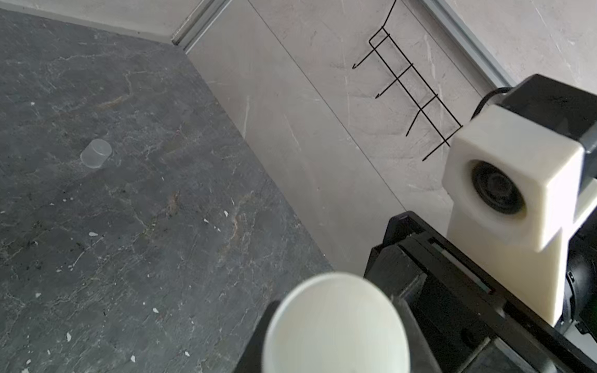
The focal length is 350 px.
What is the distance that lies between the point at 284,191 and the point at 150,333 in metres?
0.46

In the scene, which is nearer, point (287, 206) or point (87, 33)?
point (87, 33)

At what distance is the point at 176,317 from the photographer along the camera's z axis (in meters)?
0.45

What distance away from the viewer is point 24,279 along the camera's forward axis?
14.29 inches

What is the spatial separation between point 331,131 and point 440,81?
25.0cm

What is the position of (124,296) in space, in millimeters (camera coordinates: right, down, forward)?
(-181, 104, 418)

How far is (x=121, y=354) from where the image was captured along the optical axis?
0.39 metres

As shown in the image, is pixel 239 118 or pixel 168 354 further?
pixel 239 118

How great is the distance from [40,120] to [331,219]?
539 mm

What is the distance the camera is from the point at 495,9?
1.894 ft

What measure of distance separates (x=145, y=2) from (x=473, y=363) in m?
0.78

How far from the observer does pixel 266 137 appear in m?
0.83

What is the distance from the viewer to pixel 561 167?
8.9 cm

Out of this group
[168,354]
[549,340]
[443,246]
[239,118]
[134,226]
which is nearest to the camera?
[549,340]

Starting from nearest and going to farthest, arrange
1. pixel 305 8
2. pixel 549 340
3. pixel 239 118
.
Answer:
pixel 549 340, pixel 305 8, pixel 239 118

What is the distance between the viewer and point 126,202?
48.1 cm

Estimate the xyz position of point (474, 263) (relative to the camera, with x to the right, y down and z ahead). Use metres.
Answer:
(0.079, 0.031, 0.154)

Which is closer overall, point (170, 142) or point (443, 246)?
point (443, 246)

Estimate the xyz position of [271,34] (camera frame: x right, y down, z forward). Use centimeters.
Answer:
(-6.1, -33.0, 76.9)

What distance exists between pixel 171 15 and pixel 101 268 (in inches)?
21.82

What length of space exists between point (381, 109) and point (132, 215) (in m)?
0.48

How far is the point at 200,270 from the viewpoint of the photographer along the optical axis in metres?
0.51

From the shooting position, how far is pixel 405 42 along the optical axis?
0.65 m
